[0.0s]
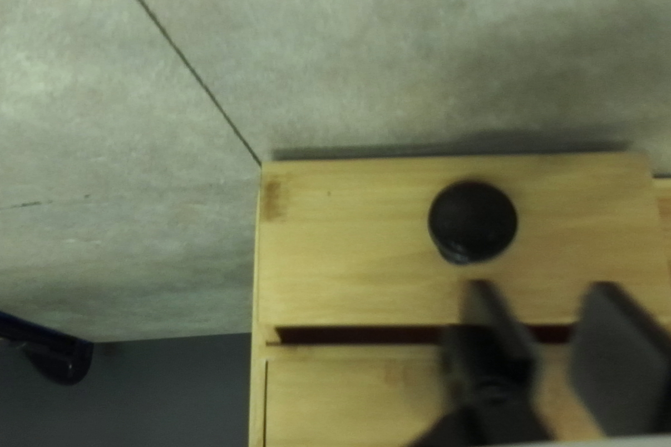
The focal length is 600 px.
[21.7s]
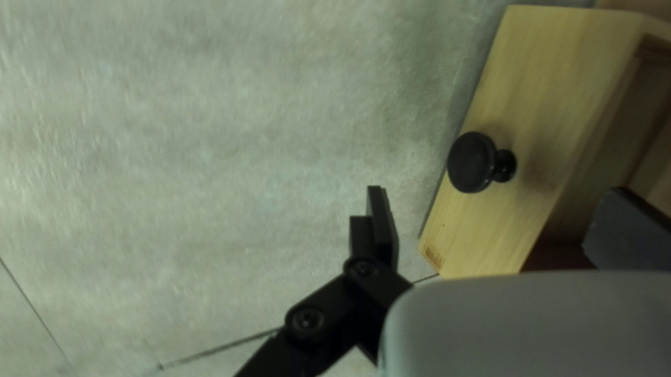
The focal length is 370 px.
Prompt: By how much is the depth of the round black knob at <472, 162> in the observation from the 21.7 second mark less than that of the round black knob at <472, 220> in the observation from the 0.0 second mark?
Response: 4 centimeters.

